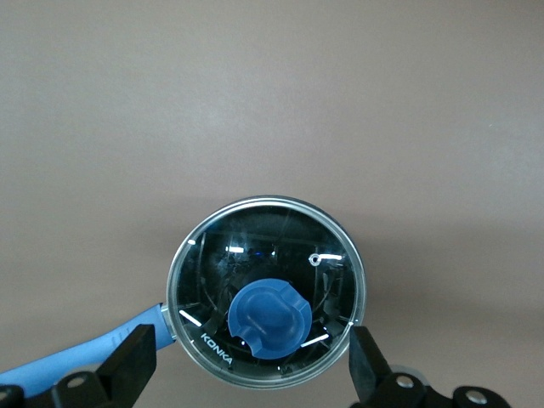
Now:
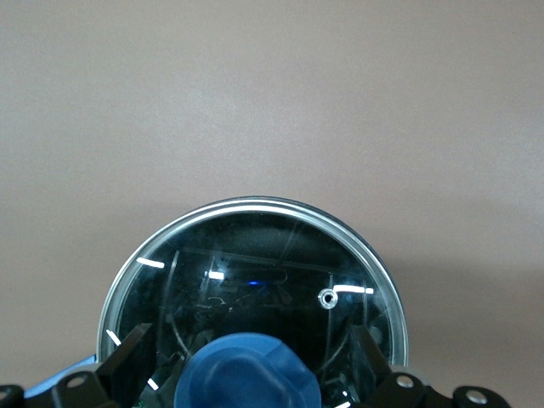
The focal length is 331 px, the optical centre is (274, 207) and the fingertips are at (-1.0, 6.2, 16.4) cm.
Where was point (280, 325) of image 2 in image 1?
[285, 276]
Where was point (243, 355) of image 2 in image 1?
[266, 291]
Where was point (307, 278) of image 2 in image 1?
[301, 247]
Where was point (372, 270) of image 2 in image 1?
[343, 242]
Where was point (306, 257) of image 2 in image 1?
[299, 234]
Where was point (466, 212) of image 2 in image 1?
[413, 199]
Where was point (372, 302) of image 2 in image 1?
[343, 261]
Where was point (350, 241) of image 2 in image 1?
[329, 223]
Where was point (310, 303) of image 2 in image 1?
[303, 262]
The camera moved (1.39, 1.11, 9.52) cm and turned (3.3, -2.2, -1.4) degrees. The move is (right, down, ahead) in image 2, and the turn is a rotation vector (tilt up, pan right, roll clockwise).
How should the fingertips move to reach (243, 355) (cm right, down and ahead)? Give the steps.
Match in image 1: (266, 291)
Lens distortion: small
Corrected for the turn = (266, 291) rotated by (-3.3, 2.2, 1.4) degrees = (276, 312)
Disparity in y = 312 - 355 = -43 px
Pixels from centre = 312 - 207 = 105 px
Depth = (focal length × move down - pixels from centre × move ahead) / disparity = (331 × 1.11 - 105 × 9.52) / (-43) = (367.41 - 999.6) / (-43) = -632.19 / (-43) = 14.7 cm
Right of the camera = (x - centre x) × depth / focal length = (243 - 274) × 14.7 / 331 = -1.4 cm
Down from the camera = (y - centre y) × depth / focal length = (355 - 207) × 14.7 / 331 = 6.6 cm
From the fingertips = (right, down, depth) - fingertips = (-1.4, 6.6, 14.7) - (-1.0, 6.2, 16.4) = (-0.4, 0.4, -1.7) cm
Between the fingers? yes
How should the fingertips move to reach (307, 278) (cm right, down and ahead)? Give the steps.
Match in image 1: (301, 247)
Lens distortion: small
Corrected for the turn = (301, 247) rotated by (-3.3, 2.2, 1.4) degrees = (313, 268)
Disparity in y = 268 - 278 = -10 px
Pixels from centre = 268 - 207 = 61 px
Depth = (focal length × move down - pixels from centre × move ahead) / disparity = (331 × 1.11 - 61 × 9.52) / (-10) = (367.41 - 580.72) / (-10) = -213.31 / (-10) = 21.3 cm
Right of the camera = (x - centre x) × depth / focal length = (307 - 274) × 21.3 / 331 = 2.1 cm
Down from the camera = (y - centre y) × depth / focal length = (278 - 207) × 21.3 / 331 = 4.6 cm
From the fingertips = (right, down, depth) - fingertips = (2.1, 4.6, 21.3) - (-1.0, 6.2, 16.4) = (3.1, -1.6, 4.9) cm
Between the fingers? no
